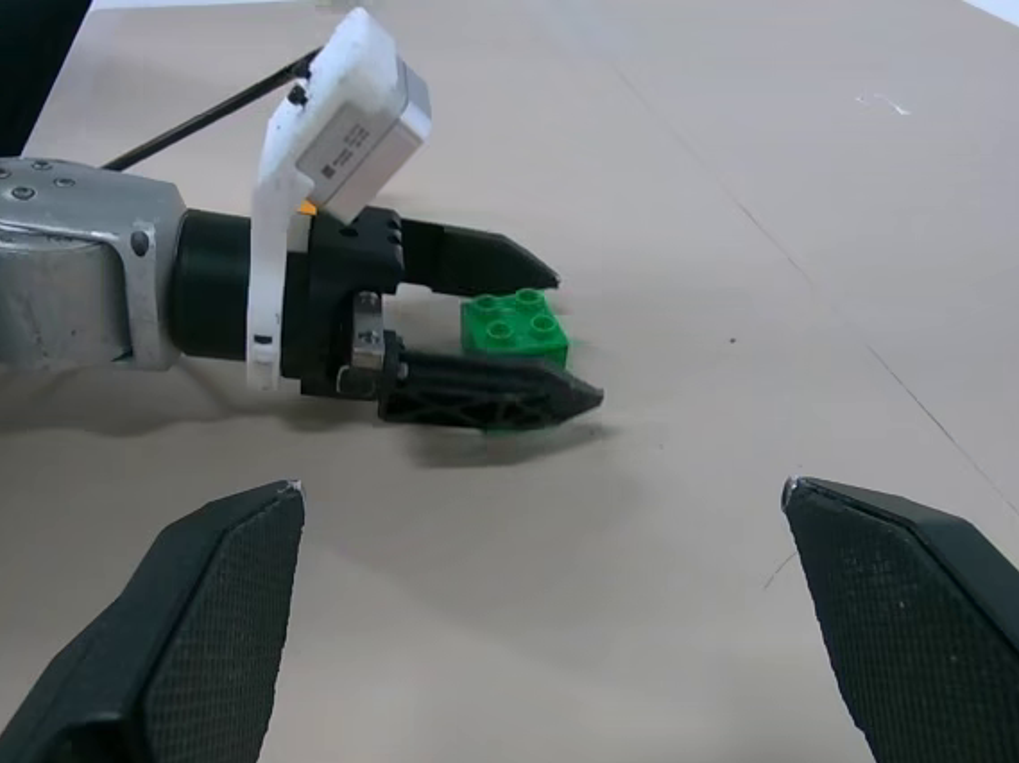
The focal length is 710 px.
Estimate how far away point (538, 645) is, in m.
0.196
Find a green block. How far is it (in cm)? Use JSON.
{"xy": [516, 323], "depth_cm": 25.3}
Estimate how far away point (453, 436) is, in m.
0.254
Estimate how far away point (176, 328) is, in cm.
21.8
